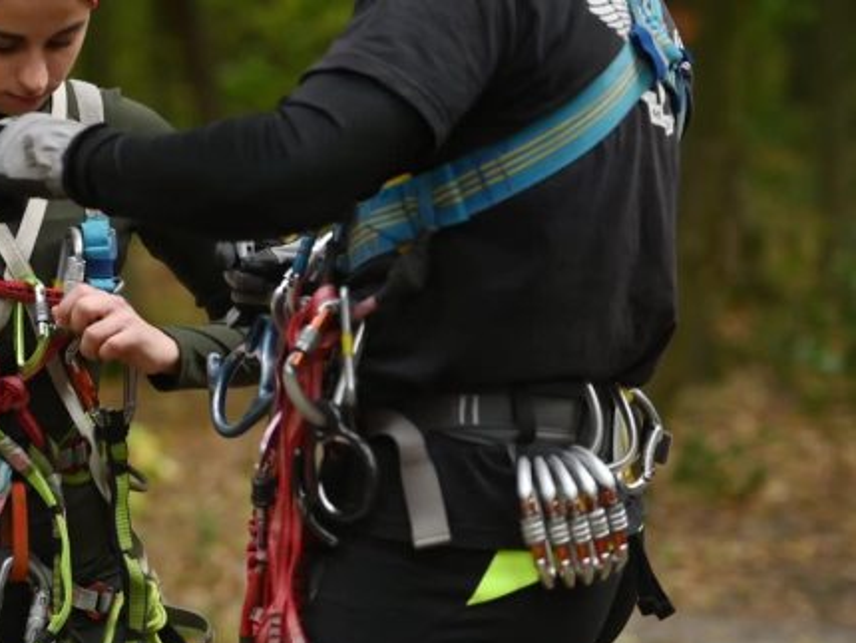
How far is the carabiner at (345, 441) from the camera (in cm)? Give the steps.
Edge pixels: (343, 408), (339, 525)
Physical span ~ 16.4 cm
Apparent span = sqrt((343 - 339)**2 + (525 - 408)**2) = 117 px
Focal length ~ 3980 px
Distance = focal length * physical span / apparent span = 3980 * 16.4 / 117 = 557.9 cm
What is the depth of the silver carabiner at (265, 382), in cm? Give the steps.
Edge pixels: (268, 316), (223, 437)
Physical span ~ 19.4 cm
Apparent span = sqrt((268 - 223)**2 + (437 - 316)**2) = 129 px
Distance = focal length * physical span / apparent span = 3980 * 19.4 / 129 = 598.5 cm
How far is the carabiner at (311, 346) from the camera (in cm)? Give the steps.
Edge pixels: (325, 287), (308, 423)
Physical span ~ 19.1 cm
Apparent span = sqrt((325 - 308)**2 + (423 - 287)**2) = 137 px
Distance = focal length * physical span / apparent span = 3980 * 19.1 / 137 = 554.9 cm
